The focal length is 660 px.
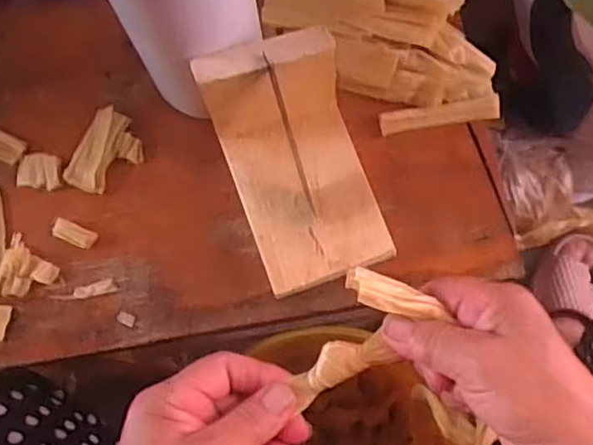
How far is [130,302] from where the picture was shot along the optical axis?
15.82 inches

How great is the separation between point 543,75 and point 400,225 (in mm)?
413

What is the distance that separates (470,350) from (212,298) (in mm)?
166

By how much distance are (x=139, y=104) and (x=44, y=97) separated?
0.069m

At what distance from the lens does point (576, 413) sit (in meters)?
0.274

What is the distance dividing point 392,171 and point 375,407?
344 mm

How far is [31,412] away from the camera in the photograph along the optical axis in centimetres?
41.4

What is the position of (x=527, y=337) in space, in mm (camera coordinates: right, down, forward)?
(104, 52, 290)

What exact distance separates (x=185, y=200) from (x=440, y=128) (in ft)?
0.556

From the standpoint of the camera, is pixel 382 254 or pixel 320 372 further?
pixel 382 254

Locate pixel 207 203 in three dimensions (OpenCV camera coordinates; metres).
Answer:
(-0.056, -0.012, 0.419)

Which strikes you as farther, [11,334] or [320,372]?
[11,334]

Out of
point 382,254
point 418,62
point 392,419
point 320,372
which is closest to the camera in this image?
point 320,372

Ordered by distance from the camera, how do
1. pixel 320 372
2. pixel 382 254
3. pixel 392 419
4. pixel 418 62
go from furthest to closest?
pixel 392 419 → pixel 418 62 → pixel 382 254 → pixel 320 372

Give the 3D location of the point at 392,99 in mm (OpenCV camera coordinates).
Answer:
(62, -80, 426)

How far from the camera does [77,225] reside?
0.414 meters

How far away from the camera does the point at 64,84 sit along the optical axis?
1.505 ft

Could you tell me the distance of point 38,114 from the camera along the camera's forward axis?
0.445m

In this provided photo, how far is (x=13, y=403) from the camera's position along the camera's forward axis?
1.344 feet

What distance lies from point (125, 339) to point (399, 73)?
0.235 m

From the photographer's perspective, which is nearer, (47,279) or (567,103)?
(47,279)

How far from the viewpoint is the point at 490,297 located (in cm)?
31.1

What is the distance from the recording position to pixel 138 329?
39.6cm
